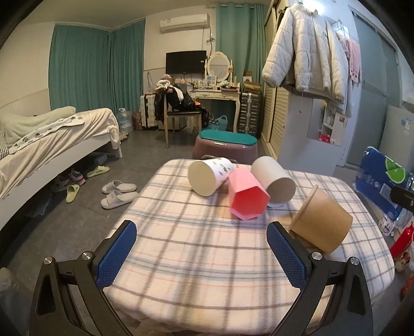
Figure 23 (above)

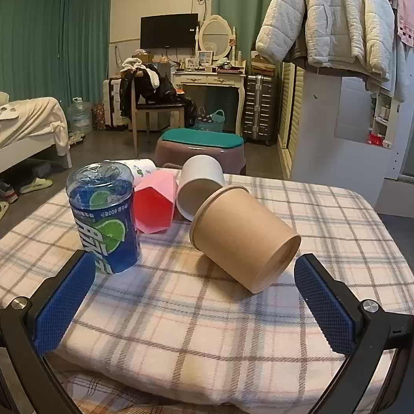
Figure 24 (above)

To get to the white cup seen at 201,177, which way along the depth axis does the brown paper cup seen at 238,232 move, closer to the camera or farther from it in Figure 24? farther
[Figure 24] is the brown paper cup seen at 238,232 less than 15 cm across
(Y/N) Y
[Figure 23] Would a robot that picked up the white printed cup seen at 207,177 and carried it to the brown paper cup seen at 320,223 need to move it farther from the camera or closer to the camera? closer
